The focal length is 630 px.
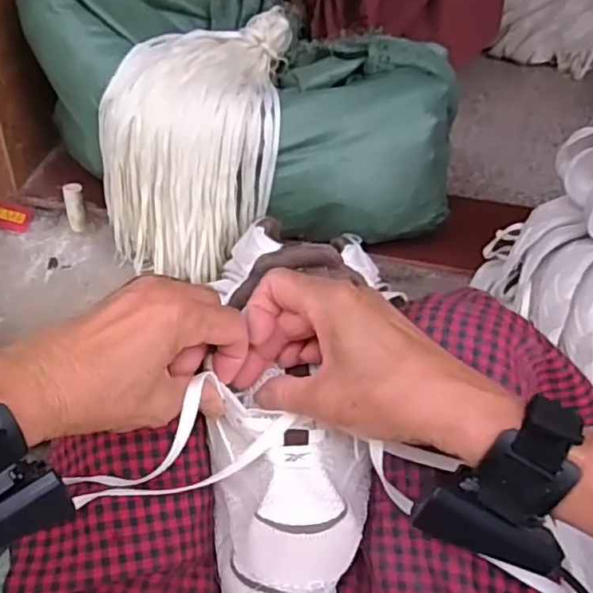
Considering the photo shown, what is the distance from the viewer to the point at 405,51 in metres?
0.999

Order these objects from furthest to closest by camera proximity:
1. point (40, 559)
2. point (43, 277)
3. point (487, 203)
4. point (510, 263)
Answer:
point (487, 203), point (43, 277), point (510, 263), point (40, 559)

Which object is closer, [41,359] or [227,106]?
[41,359]

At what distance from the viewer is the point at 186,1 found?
1104mm

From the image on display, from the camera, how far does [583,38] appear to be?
5.127 ft

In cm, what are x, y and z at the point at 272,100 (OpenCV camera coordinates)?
(-4.2, -26.2, 92.9)

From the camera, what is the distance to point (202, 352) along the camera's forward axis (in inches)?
14.74

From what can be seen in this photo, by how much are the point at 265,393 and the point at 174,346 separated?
75mm

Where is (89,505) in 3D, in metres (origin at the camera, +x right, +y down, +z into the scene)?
(-0.128, 0.129, 0.360)

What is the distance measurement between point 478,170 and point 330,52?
1.364 feet

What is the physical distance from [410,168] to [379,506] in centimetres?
66.6

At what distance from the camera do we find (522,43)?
160.7 cm

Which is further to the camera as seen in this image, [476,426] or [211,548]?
[211,548]

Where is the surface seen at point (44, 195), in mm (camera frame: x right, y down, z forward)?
(-452, -172, 1107)

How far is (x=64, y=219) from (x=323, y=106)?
18.87 inches

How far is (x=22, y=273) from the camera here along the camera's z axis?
1.035 metres

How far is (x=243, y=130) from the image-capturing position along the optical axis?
0.909 m

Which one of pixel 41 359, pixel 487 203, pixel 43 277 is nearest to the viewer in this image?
pixel 41 359

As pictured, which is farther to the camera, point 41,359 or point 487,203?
point 487,203

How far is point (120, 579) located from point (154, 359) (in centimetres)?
14.2

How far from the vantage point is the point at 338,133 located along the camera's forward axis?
3.095 feet

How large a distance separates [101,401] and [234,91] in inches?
27.38

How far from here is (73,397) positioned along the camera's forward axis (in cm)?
28.5
